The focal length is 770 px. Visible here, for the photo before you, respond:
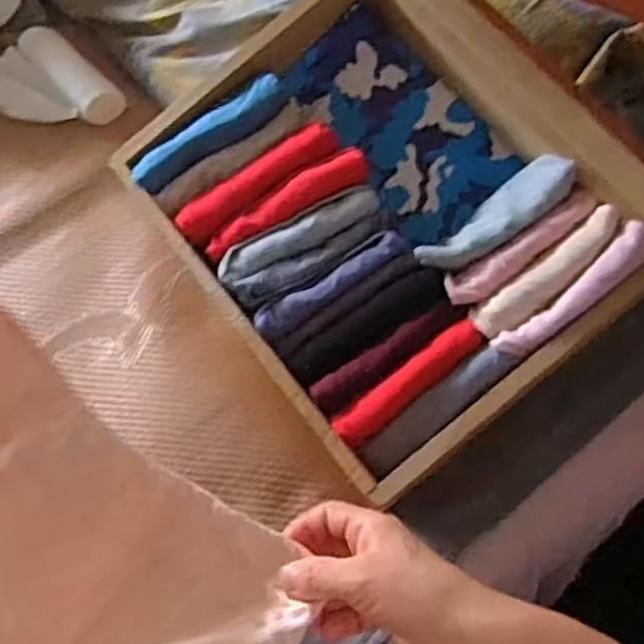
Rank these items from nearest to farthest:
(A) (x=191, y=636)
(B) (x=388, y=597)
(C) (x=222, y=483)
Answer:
(B) (x=388, y=597) → (A) (x=191, y=636) → (C) (x=222, y=483)

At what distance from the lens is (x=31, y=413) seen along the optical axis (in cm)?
46.5

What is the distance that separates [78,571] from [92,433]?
0.081m

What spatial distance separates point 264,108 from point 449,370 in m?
0.276

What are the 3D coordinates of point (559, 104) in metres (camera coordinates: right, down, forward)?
(0.171, -0.157, 0.552)

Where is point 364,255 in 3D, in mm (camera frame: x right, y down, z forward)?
(34, -52, 603)

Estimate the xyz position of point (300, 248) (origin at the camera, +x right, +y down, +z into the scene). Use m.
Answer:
(-0.017, -0.059, 0.612)

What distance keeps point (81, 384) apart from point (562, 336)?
390mm

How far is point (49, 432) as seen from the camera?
18.38 inches

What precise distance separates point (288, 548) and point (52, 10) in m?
0.687

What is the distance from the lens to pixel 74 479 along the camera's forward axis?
1.527ft

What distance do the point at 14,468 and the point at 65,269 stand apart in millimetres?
285

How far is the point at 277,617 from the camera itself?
44.2 centimetres

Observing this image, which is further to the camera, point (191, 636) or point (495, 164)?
point (495, 164)

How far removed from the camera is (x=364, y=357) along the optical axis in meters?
0.578

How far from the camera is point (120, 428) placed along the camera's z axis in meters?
0.626

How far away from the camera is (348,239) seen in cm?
60.6

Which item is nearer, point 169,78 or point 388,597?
point 388,597

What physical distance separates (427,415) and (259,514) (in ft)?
0.502

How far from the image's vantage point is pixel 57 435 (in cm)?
46.7

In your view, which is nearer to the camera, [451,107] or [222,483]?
[222,483]

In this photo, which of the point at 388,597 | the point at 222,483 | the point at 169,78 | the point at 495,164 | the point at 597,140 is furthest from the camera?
the point at 169,78

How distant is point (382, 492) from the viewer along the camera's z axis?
1.836ft
